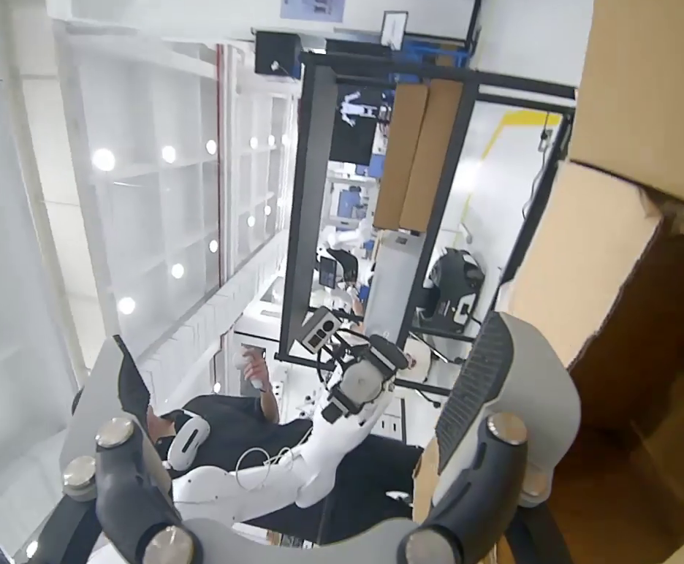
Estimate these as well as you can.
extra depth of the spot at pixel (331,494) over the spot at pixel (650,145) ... 68 centimetres
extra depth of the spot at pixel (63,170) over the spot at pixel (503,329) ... 320 centimetres
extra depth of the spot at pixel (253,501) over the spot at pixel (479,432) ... 49 centimetres
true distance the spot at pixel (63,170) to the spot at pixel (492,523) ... 441 centimetres
